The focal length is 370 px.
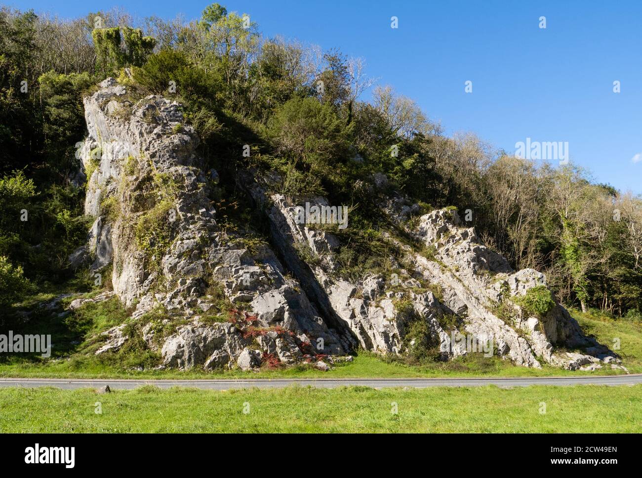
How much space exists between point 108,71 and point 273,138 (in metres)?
22.1

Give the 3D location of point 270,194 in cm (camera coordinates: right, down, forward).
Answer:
(-468, -415, 3431)

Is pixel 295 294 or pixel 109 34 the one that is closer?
pixel 295 294

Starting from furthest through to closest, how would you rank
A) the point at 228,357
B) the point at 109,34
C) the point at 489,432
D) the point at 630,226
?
the point at 630,226
the point at 109,34
the point at 228,357
the point at 489,432

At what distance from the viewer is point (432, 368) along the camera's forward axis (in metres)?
26.8

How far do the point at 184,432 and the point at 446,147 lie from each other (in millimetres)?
52767

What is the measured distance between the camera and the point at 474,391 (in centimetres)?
1955

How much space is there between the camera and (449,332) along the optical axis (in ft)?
96.4

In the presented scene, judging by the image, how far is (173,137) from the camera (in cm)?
3141

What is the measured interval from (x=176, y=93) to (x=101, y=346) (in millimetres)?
24702

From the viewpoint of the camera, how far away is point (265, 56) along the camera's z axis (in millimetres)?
50438

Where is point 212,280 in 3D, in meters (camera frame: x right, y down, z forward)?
(-7.98, 3.05, 27.33)

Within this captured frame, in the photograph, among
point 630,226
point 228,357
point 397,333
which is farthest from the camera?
point 630,226

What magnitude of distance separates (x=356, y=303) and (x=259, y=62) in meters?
36.7

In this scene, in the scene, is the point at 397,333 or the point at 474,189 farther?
the point at 474,189

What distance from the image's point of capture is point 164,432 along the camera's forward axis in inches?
395

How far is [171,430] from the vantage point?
10219 mm

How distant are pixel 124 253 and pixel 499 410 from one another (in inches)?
1065

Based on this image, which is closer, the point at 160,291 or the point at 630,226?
the point at 160,291

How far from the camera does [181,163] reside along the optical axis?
3130 centimetres

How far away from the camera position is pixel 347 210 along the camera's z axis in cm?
3506

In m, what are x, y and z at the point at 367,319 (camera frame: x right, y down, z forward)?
(3.65, 6.37, 29.36)

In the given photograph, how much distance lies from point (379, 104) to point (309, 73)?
10.3 metres
